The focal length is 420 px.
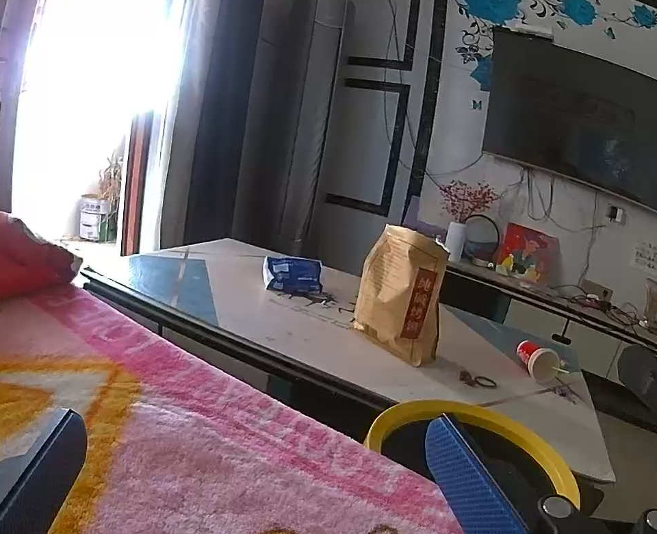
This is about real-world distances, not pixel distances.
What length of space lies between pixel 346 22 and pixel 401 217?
3.979 feet

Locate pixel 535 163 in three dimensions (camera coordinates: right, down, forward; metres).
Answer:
(1.139, -0.566, 2.046)

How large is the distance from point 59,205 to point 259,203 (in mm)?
1436

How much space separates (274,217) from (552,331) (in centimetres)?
160.1

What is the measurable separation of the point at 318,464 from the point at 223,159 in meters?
1.941

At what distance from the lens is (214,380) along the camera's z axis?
38.2 cm

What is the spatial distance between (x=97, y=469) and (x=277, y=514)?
0.127 metres

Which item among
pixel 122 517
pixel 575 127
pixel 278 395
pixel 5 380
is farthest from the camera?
pixel 575 127

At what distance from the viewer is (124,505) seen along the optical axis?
208 mm

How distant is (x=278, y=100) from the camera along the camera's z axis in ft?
7.356

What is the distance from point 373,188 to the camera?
8.313 feet

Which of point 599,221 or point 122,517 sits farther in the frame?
point 599,221

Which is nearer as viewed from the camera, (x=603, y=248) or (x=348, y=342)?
(x=348, y=342)

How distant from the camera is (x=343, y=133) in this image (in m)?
2.554

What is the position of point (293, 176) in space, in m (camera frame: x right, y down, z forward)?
(-0.184, -0.503, 2.312)

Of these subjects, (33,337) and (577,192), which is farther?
(577,192)

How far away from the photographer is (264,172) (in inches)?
91.60

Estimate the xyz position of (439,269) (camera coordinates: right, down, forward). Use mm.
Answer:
(221, 2, 813)

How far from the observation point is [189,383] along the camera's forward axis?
1.201ft

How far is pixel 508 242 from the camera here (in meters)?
2.198

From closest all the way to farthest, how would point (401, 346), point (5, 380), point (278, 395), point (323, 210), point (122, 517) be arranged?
1. point (122, 517)
2. point (5, 380)
3. point (278, 395)
4. point (401, 346)
5. point (323, 210)

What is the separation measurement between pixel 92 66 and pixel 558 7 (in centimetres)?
282.2

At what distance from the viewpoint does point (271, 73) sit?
2227mm
